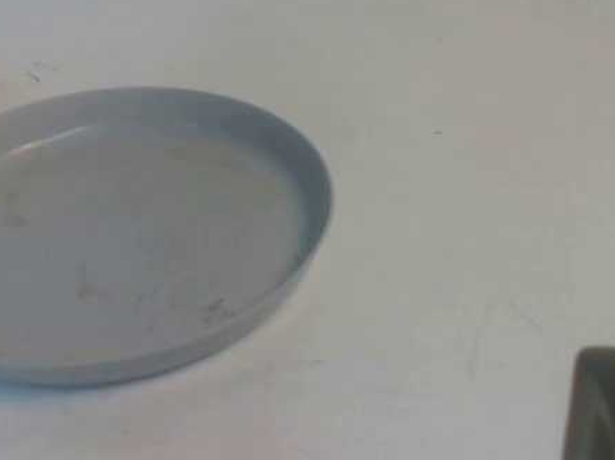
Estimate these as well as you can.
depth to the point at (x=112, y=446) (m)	0.287
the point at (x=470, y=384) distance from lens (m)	0.302
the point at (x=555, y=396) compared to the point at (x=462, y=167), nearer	point at (x=555, y=396)
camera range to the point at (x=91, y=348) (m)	0.316
